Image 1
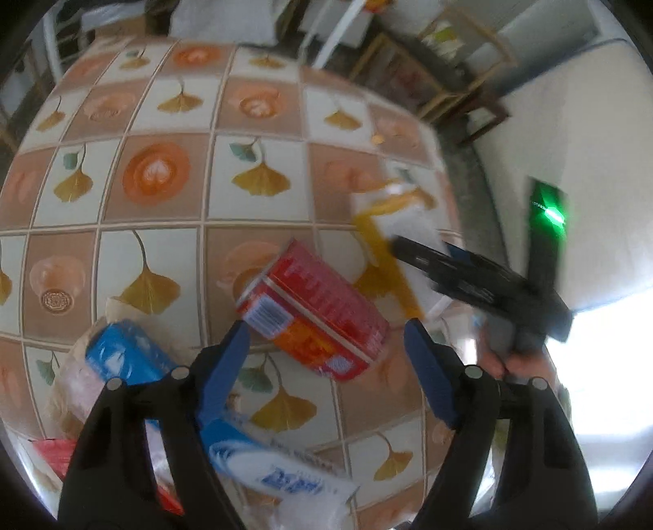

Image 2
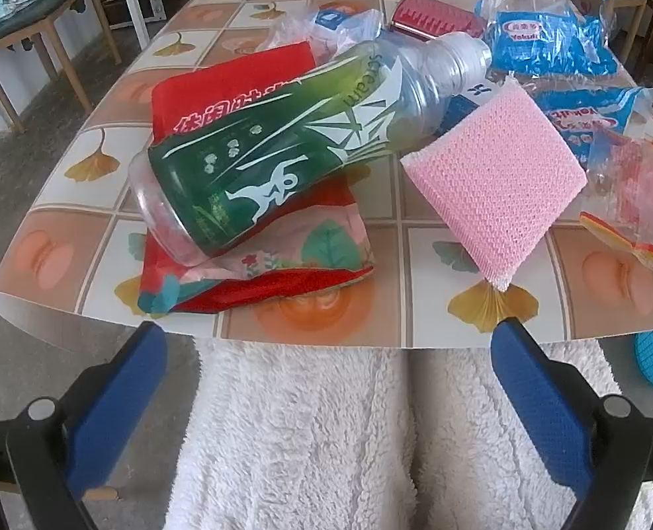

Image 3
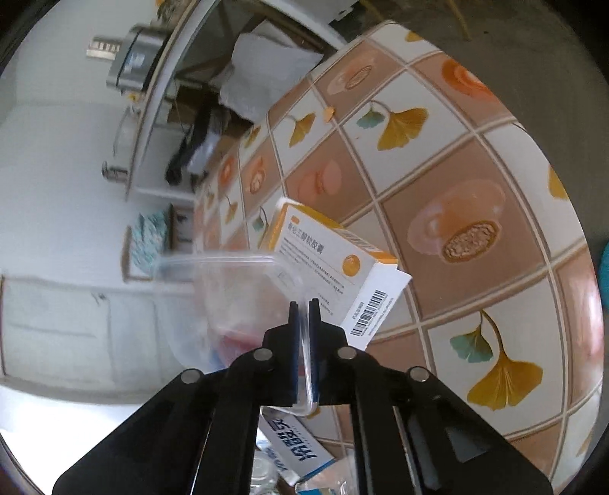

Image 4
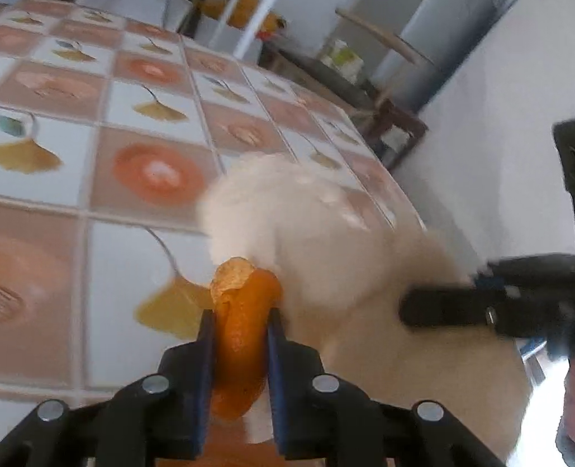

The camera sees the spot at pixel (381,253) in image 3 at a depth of 151 mm.
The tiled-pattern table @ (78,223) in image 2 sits 253 mm from the camera.
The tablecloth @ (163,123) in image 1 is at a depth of 182 mm.
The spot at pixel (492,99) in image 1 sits 867 mm from the camera.
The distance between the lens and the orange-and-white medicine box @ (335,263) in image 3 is 157 mm.
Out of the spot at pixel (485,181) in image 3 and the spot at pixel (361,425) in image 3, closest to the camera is the spot at pixel (361,425) in image 3.
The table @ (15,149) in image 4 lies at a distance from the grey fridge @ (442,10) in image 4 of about 2208 mm.
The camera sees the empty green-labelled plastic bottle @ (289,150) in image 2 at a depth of 194 mm.
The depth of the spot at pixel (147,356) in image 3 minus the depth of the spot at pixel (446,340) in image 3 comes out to 1223 mm.
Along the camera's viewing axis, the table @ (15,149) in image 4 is 157 mm out.
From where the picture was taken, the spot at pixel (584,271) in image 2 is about 215 mm away.
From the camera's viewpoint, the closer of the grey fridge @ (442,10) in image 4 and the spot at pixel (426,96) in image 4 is the grey fridge @ (442,10) in image 4.
